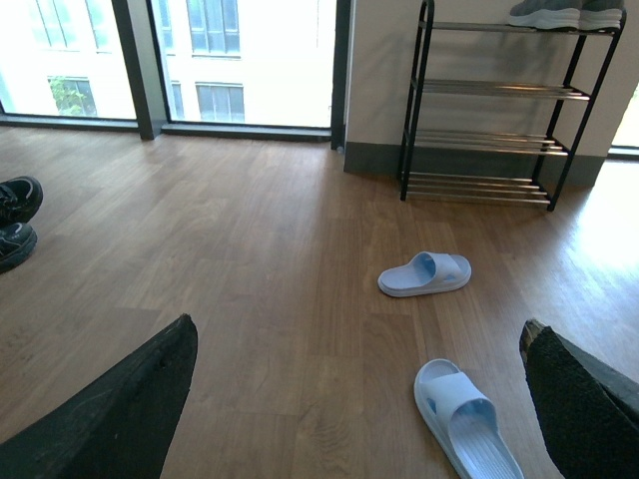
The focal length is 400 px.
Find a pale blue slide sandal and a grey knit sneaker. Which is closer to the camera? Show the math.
Pale blue slide sandal: pixel (457, 413), depth ≈ 59.7 cm
Grey knit sneaker: pixel (529, 17), depth ≈ 104.7 cm
Depths: 59.7 < 104.7
Closer: pale blue slide sandal
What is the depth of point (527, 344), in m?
0.095
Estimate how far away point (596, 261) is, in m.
1.003
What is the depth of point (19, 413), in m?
0.627
